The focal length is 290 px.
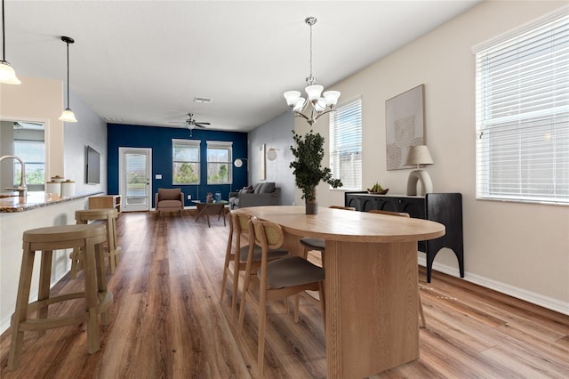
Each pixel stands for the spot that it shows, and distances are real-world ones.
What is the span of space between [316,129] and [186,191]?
6.06 meters

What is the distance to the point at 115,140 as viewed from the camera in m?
9.13

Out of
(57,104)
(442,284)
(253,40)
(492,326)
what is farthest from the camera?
(57,104)

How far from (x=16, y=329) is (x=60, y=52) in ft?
12.8

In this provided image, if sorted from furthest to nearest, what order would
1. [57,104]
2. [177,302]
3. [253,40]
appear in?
[57,104], [253,40], [177,302]

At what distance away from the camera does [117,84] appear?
5207 mm

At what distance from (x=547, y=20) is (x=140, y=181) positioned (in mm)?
10007

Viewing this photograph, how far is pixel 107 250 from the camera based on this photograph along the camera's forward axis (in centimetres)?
398

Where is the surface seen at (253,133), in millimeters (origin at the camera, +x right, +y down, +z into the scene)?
(-1065, -1959, 9930)

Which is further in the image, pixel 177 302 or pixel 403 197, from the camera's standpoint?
pixel 403 197

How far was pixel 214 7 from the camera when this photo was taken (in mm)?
2889

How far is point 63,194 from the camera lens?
3109 mm

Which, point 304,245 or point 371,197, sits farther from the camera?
point 371,197

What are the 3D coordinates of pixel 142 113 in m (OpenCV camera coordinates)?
(-3.76, -2.02, 7.59)

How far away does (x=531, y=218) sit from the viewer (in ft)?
7.97

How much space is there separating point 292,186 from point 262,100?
2121 millimetres

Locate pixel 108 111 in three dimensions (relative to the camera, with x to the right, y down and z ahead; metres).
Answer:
(-4.51, -2.00, 7.36)

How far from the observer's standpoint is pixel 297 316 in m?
2.07

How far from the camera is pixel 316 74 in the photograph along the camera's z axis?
465cm

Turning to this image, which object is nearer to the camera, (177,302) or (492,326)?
(492,326)

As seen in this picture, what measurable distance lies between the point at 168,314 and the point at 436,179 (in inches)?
119

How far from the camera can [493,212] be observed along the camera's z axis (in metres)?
2.71

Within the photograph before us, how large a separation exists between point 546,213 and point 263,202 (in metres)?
5.70
